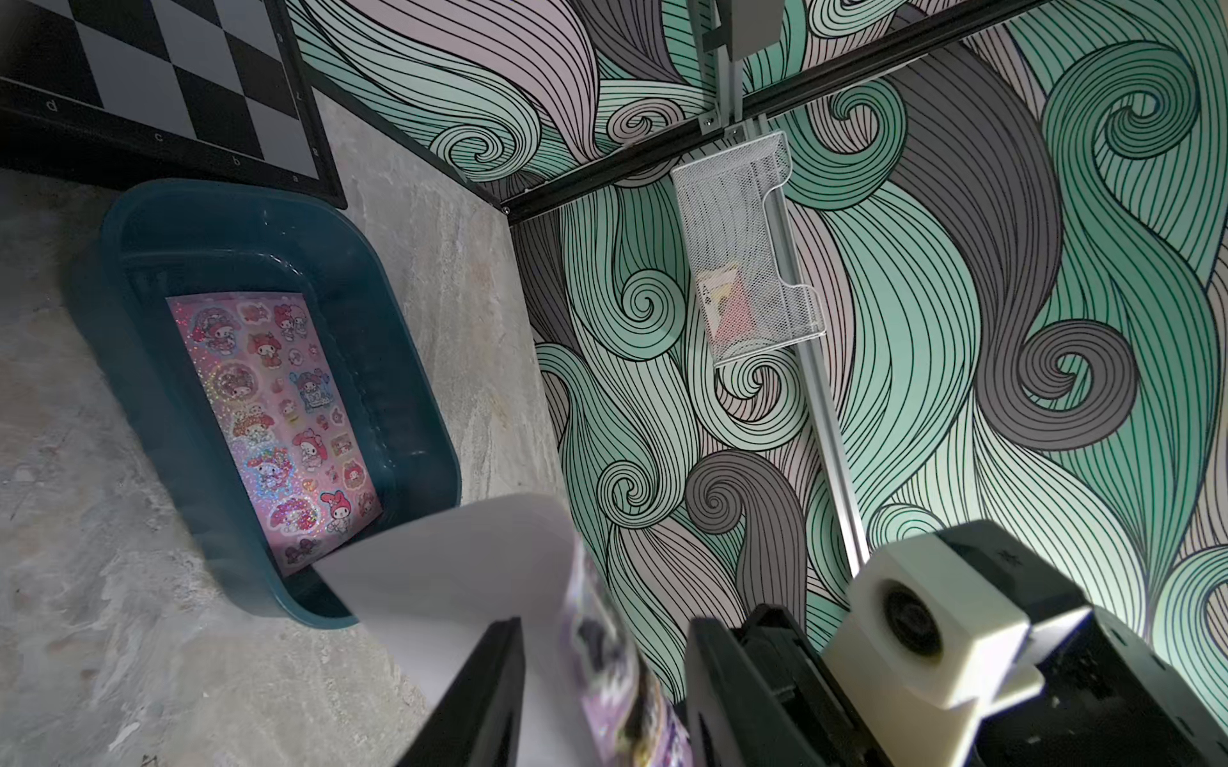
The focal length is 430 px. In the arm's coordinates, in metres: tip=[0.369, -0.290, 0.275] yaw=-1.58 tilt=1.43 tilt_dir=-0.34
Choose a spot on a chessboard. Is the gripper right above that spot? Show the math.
Chessboard: at (173, 84)
Going straight down, the gripper lands at: (9, 715)
Gap right in the picture ≈ -0.132 m (as if seen from straight overhead; perspective puts the point's pixel right of the landing spot)
Gap up in the picture ≈ 0.265 m
Picture right, in the arm's axes = (cos(yaw), sin(yaw)) = (cos(-1.58), sin(-1.58)) = (-0.009, -1.000)
Picture up, in the arm's axes = (-sin(yaw), cos(yaw)) = (1.000, -0.009)
Move = gap right × picture right + gap up × picture up = -0.132 × (-0.009, -1.000) + 0.265 × (1.000, -0.009) = (0.266, 0.130) m
Goal = tip + move = (0.369, -0.290) + (0.266, 0.130) = (0.635, -0.160) m
Distance to move = √(0.266² + 0.130²) = 0.296 m
Lined up (within 0.02 m)? 0.296 ≥ 0.02, so no
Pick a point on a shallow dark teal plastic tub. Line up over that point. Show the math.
Shallow dark teal plastic tub: at (189, 235)
Going straight down, the gripper lands at: (9, 715)
Gap right in the picture ≈ -0.077 m (as if seen from straight overhead; perspective puts the point's pixel right of the landing spot)
Gap up in the picture ≈ 0.214 m
Picture right, in the arm's axes = (cos(yaw), sin(yaw)) = (cos(-1.58), sin(-1.58)) = (-0.009, -1.000)
Picture up, in the arm's axes = (-sin(yaw), cos(yaw)) = (1.000, -0.009)
Move = gap right × picture right + gap up × picture up = -0.077 × (-0.009, -1.000) + 0.214 × (1.000, -0.009) = (0.215, 0.075) m
Goal = tip + move = (0.369, -0.290) + (0.215, 0.075) = (0.584, -0.215) m
Distance to move = √(0.215² + 0.075²) = 0.228 m
Already lined up (within 0.02 m)? 0.228 ≥ 0.02, so no
